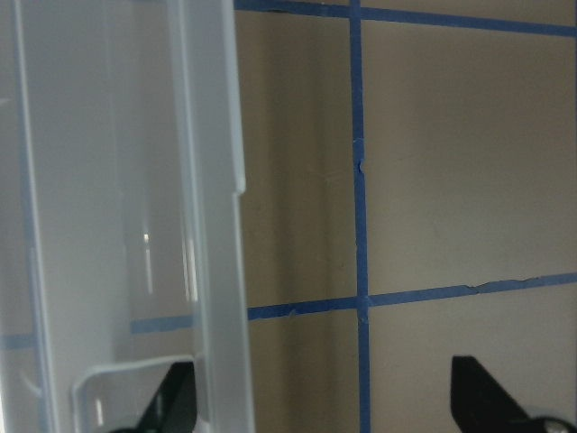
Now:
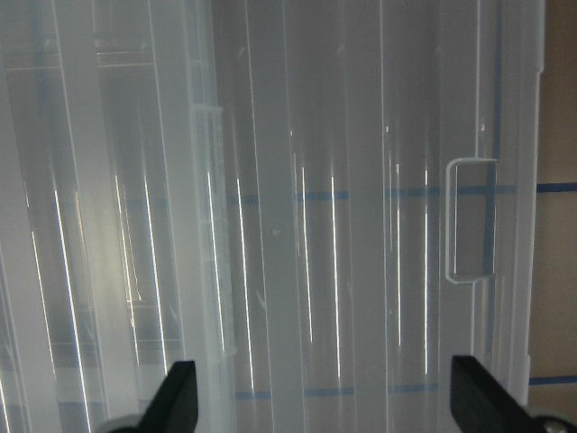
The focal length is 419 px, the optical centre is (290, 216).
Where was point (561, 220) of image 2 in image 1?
[450, 333]
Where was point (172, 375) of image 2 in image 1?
on the gripper
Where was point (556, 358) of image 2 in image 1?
out of view
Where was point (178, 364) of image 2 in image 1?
on the gripper
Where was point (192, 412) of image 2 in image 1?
on the gripper
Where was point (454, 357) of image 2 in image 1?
on the gripper
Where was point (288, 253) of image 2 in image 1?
out of view
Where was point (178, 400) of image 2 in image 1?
on the gripper
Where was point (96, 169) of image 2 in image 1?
out of view
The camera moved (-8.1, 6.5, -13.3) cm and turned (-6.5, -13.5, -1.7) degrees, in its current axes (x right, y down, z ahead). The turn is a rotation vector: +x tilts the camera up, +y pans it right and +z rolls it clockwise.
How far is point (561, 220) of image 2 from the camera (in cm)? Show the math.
In image 1: (450, 333)
Lens distortion: small
Without the rotation = (450, 333) rotated by (6.5, 13.5, 1.7) degrees = (567, 301)
Shift in y = 301 - 220 = 81 px
Pixels from centre = 301 - 216 = 85 px
Depth = (focal length · move down - pixels from centre · move ahead) / shift = (419 · 6.5 - 85 · (-13.3)) / 81 = (2723.5 - (-1130.5)) / 81 = 3854 / 81 = 47.6 cm
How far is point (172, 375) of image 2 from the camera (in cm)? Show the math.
In image 1: it moves with the camera, so can't triangulate
Depth ≈ 13.2 cm
